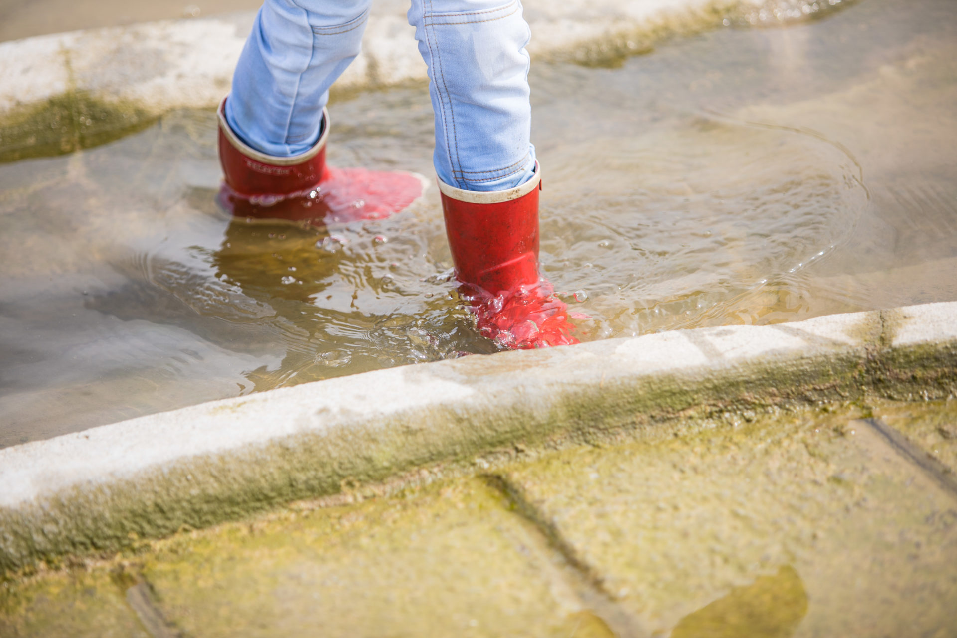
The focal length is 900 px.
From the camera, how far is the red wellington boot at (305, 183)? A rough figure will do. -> 34 inches
